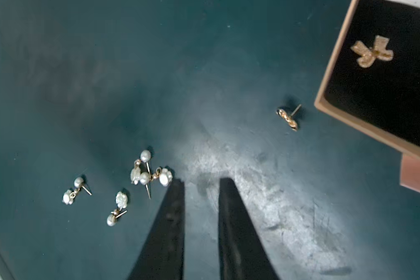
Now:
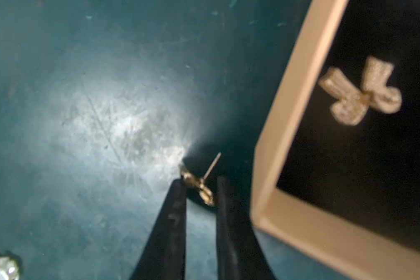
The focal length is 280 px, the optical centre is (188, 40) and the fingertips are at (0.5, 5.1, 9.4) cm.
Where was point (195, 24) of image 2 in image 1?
[287, 29]
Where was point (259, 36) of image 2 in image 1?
[324, 34]
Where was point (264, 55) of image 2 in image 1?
[326, 45]
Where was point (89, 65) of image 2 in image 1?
[225, 54]
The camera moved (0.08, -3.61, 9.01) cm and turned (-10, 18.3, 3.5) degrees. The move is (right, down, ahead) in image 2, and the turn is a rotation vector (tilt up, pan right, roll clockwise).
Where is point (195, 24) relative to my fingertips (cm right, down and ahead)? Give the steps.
In image 1: (287, 29)
Lens distortion: small
With the camera's turn undone = (287, 29) rotated by (10, -18.3, -3.5) degrees = (192, -22)
Disparity in y = -22 - 24 = -46 px
Pixels from centre = -22 - 40 = -62 px
Depth = (focal length × move down - pixels from centre × move ahead) / disparity = (280 × (-3.61) - (-62) × 9.01) / (-46) = (-1010.8 - (-558.62)) / (-46) = -452.18 / (-46) = 9.8 cm
Right of the camera = (x - centre x) × depth / focal length = (195 - 188) × 9.8 / 280 = 0.2 cm
Down from the camera = (y - centre y) × depth / focal length = (24 - 40) × 9.8 / 280 = -0.6 cm
From the fingertips = (right, down, depth) - fingertips = (0.2, -0.6, 9.8) - (0.5, 5.1, 9.4) = (-0.3, -5.7, 0.4) cm
Would the fingertips close on that exact spot? no
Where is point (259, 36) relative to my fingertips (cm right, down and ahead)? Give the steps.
In image 1: (324, 34)
Lens distortion: small
With the camera's turn undone = (324, 34) rotated by (10, -18.3, -3.5) degrees = (225, -18)
Disparity in y = -18 - 36 = -54 px
Pixels from centre = -18 - 40 = -58 px
Depth = (focal length × move down - pixels from centre × move ahead) / disparity = (280 × (-3.61) - (-58) × 9.01) / (-54) = (-1010.8 - (-522.58)) / (-54) = -488.22 / (-54) = 9.0 cm
Right of the camera = (x - centre x) × depth / focal length = (259 - 188) × 9.0 / 280 = 2.3 cm
Down from the camera = (y - centre y) × depth / focal length = (36 - 40) × 9.0 / 280 = -0.1 cm
From the fingertips = (right, down, depth) - fingertips = (2.3, -0.1, 9.0) - (0.5, 5.1, 9.4) = (1.8, -5.2, -0.4) cm
Would the fingertips close on that exact spot? no
